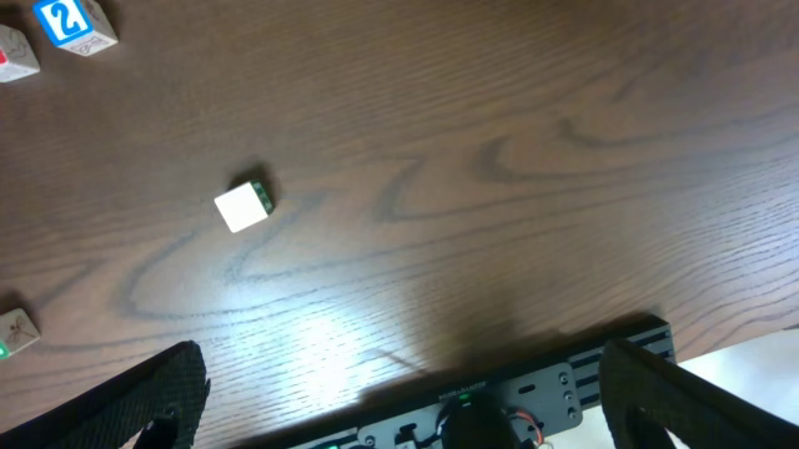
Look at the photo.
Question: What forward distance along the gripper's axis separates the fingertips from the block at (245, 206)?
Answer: 8.3 inches forward.

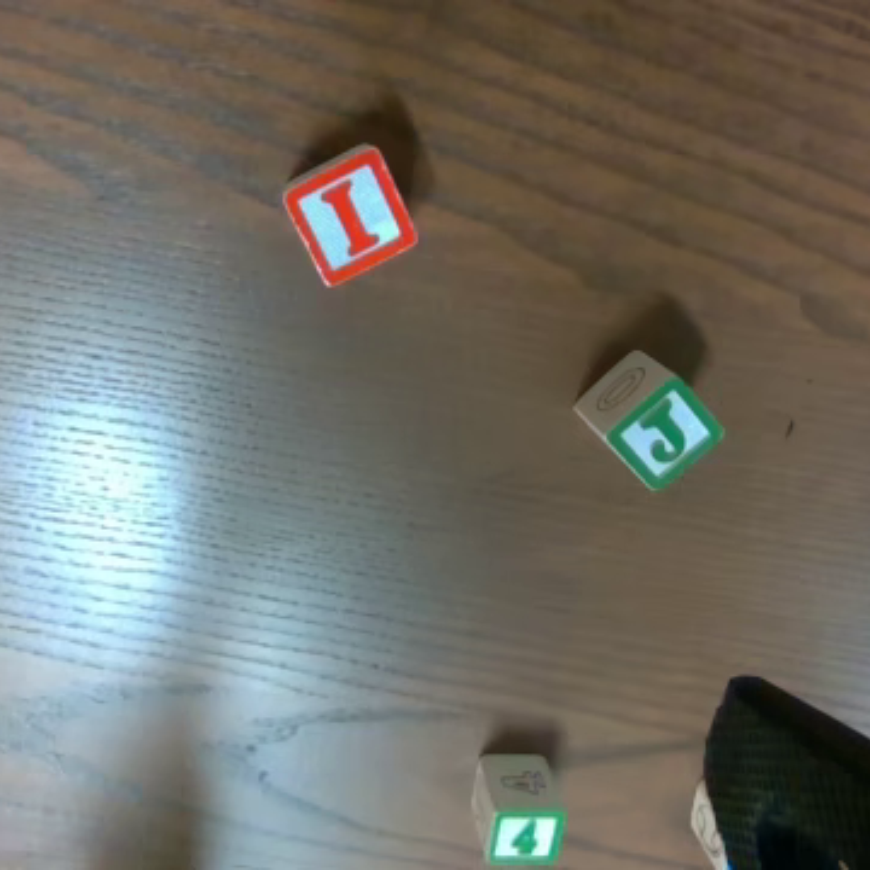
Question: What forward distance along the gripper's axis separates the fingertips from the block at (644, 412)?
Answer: 6.2 inches forward.

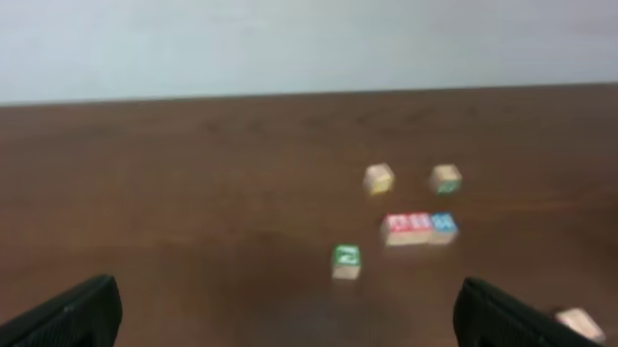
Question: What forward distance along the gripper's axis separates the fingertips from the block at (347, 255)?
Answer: 11.1 inches forward.

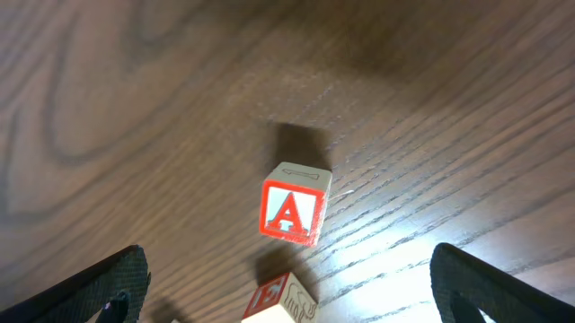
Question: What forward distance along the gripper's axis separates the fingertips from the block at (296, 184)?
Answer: 1.8 inches forward.

